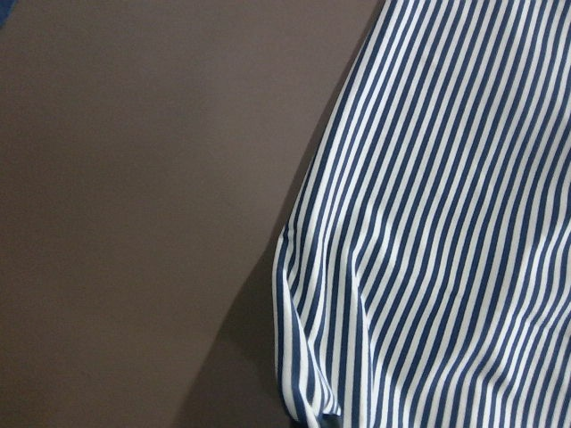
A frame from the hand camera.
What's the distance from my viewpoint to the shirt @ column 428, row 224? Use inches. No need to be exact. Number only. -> 9
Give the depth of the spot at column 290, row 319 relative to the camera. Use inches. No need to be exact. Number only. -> 7
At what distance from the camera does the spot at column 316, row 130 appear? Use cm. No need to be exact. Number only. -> 22
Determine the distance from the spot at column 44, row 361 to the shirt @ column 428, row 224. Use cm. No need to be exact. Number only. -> 21
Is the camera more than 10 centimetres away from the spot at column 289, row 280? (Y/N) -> Y
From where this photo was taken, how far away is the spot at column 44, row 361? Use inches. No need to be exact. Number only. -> 8
